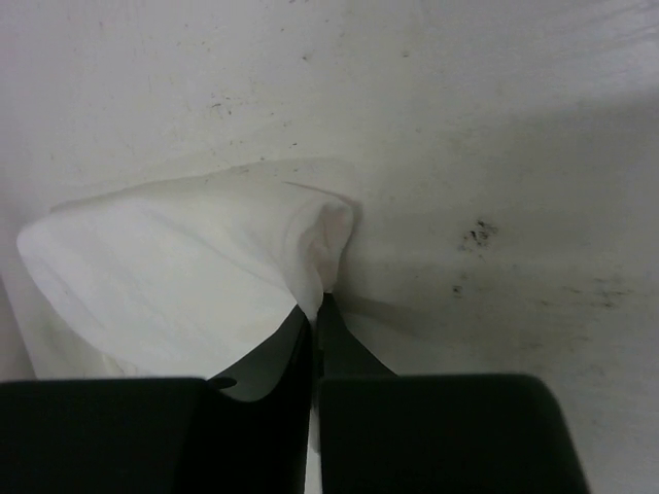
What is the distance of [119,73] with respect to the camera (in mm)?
206

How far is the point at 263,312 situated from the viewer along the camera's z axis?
17.7cm

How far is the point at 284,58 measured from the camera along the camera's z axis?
13.4cm

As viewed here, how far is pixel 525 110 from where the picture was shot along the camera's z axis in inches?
3.66

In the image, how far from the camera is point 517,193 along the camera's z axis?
3.90 inches

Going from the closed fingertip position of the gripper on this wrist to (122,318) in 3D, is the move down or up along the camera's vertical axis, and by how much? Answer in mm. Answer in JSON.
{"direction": "down", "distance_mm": 27}

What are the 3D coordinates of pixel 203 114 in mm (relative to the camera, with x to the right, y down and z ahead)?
(-54, -58, 171)

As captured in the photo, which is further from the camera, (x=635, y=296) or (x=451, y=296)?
(x=451, y=296)

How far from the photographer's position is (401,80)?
0.11 m

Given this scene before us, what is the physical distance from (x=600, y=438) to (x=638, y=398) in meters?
0.02

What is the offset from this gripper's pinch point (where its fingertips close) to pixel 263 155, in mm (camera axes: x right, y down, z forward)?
(-21, -55, 4)

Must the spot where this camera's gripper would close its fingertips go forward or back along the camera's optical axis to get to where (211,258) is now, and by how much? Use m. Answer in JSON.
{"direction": "forward", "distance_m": 0.042}

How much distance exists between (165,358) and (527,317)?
0.22 meters

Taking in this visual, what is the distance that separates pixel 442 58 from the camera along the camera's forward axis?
0.334 feet

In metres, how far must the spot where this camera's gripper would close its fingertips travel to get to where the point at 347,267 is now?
0.02

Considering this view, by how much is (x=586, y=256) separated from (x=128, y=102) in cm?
21.6

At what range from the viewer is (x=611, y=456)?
102 millimetres

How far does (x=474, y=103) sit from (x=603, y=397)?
3.13 inches

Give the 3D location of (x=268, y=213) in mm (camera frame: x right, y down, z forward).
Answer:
(-24, -14, 157)

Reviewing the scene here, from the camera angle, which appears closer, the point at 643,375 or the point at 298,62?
the point at 643,375

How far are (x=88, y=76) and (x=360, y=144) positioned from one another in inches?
7.67

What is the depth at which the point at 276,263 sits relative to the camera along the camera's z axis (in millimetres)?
160

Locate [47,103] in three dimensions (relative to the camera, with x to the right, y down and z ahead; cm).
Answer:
(-19.9, -10.4, 28.1)

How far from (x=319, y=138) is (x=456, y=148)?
0.156ft

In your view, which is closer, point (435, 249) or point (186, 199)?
point (435, 249)

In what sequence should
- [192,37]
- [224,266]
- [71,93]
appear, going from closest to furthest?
[192,37] < [224,266] < [71,93]

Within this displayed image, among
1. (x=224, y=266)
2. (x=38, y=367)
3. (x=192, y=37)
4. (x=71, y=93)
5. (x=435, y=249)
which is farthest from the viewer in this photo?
(x=38, y=367)
